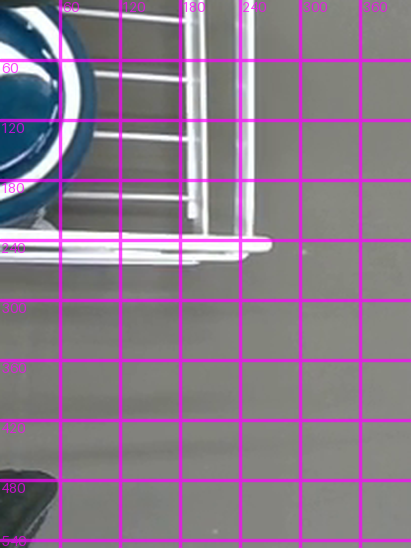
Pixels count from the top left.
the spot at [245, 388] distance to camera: 16 inches.
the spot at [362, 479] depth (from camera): 17 inches.
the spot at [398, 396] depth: 17 inches.
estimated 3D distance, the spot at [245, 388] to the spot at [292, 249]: 3 inches.
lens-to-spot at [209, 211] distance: 16 inches.
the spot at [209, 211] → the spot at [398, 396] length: 6 inches.
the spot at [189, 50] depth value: 16 inches.
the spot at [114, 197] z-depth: 15 inches.
